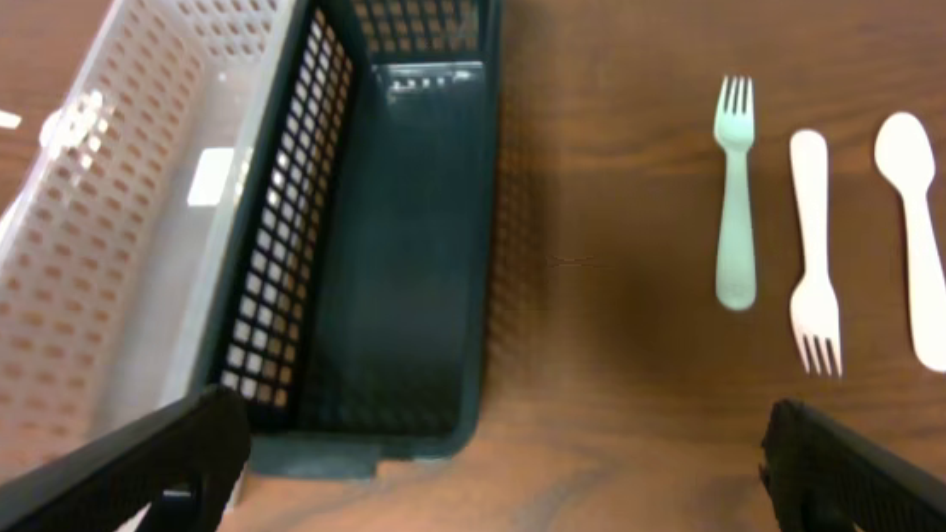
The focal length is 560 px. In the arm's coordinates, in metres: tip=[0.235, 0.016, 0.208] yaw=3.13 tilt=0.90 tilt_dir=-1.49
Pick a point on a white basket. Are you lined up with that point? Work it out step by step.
White basket: at (91, 300)
Going straight down, the gripper lands at: (551, 487)
Offset right in the picture: about -0.267 m
Offset up in the picture: about 0.098 m
Picture right, in the arm's axes = (cos(yaw), sin(yaw)) = (cos(3.13), sin(3.13)) = (-1.000, 0.012)
Picture up, in the arm's axes = (-sin(yaw), cos(yaw)) = (-0.012, -1.000)
Move = offset right * picture right + offset up * picture up = -0.267 * (-1.000, 0.012) + 0.098 * (-0.012, -1.000) = (0.266, -0.101) m
New position = tip + move = (0.235, 0.016) + (0.266, -0.101) = (0.501, -0.085) m
Length of the move = sqrt(0.266^2 + (-0.101)^2) = 0.285 m
Lined up (within 0.02 m)? 0.285 >= 0.02, so no
